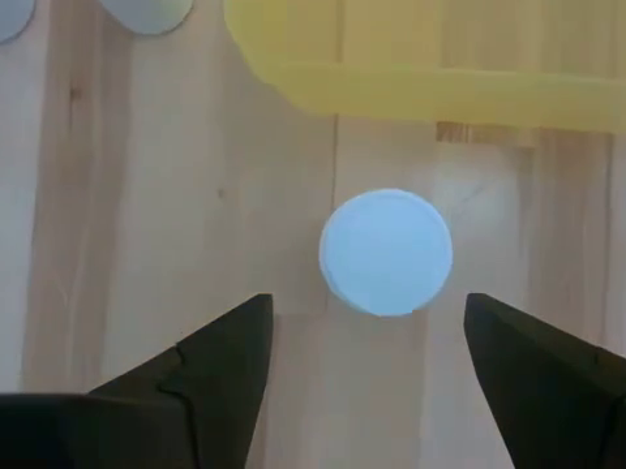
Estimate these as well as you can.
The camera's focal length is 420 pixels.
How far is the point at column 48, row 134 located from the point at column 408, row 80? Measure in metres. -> 0.161
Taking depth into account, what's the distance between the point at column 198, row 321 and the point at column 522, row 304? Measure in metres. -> 0.142
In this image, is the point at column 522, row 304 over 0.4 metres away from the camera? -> nope
